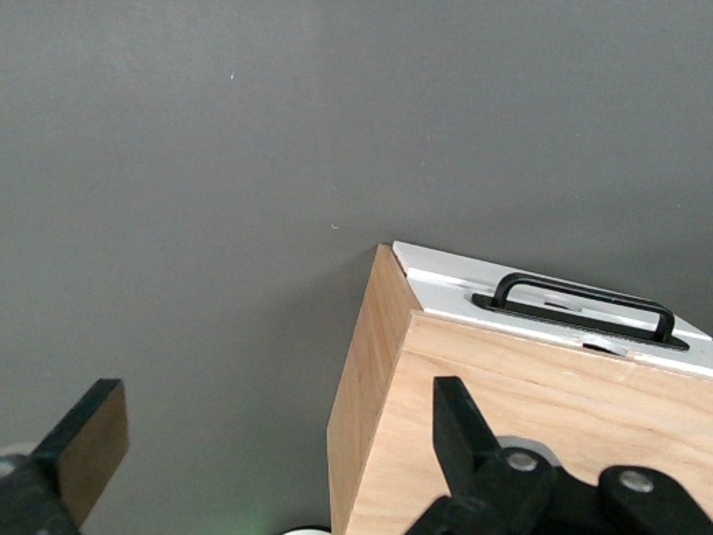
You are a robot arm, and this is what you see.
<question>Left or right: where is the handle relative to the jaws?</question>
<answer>For the handle, it's right.</answer>
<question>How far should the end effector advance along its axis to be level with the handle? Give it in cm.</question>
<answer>About 30.5 centimeters along the axis.</answer>
